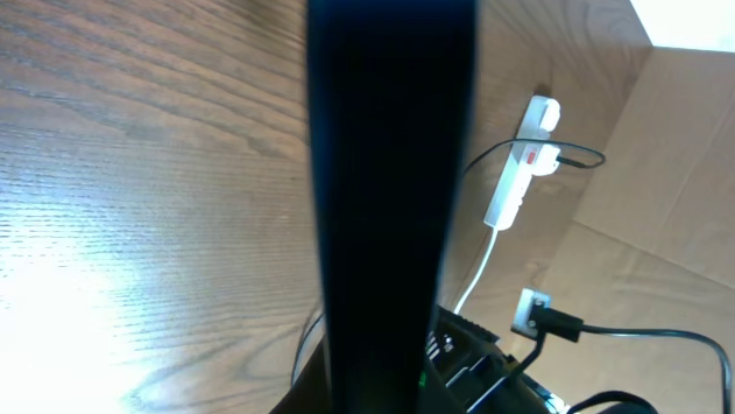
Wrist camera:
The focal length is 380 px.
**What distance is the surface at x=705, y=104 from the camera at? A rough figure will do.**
Close to 0.74 meters.

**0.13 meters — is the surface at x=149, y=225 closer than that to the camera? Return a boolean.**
false

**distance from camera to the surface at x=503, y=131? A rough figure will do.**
Looks like 0.53 meters.

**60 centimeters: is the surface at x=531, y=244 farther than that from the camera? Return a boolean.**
true

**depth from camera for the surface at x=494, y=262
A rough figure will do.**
Depth: 0.70 meters.

